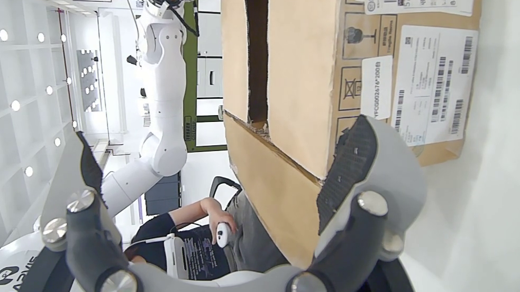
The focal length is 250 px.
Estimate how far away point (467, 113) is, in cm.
22.3
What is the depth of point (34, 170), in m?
5.488
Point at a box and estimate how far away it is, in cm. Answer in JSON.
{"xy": [344, 17], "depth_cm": 16.7}
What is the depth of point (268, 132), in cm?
33.6
